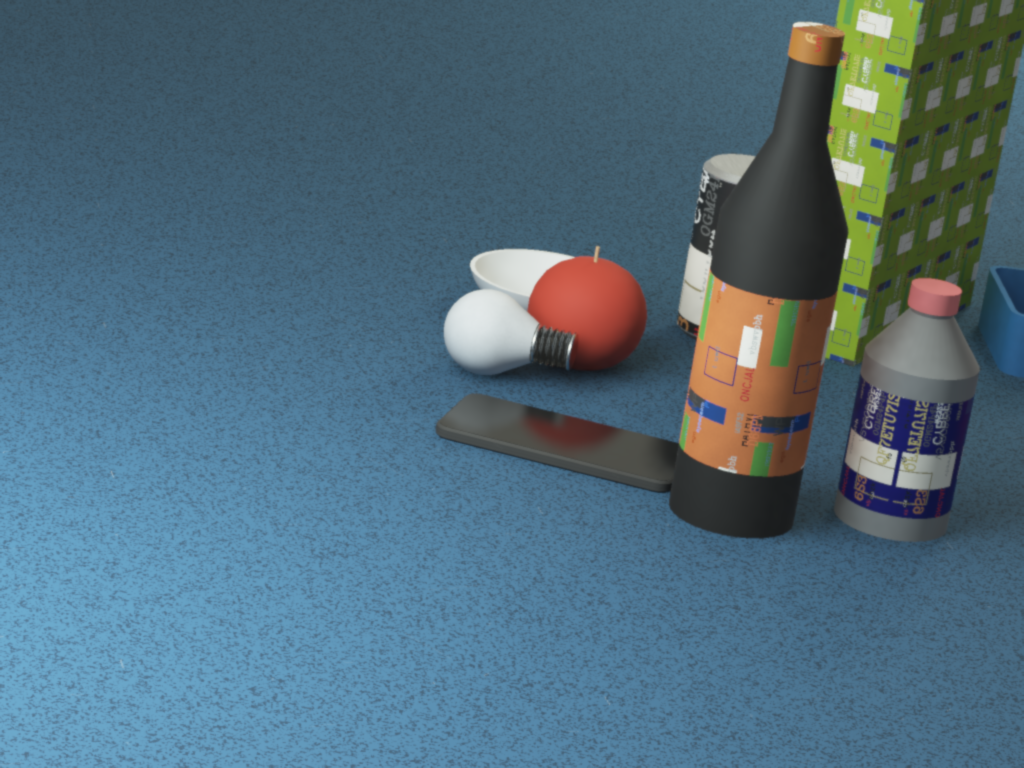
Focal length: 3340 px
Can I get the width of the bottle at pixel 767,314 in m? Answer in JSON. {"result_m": 0.07}
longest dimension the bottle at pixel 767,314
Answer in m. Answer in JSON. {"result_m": 0.31}
